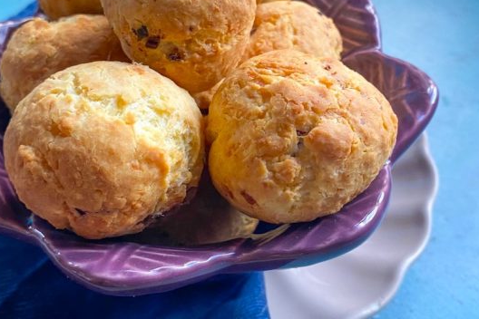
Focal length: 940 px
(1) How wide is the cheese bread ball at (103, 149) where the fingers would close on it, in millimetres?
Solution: 59
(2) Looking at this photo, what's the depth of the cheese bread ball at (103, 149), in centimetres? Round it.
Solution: 27
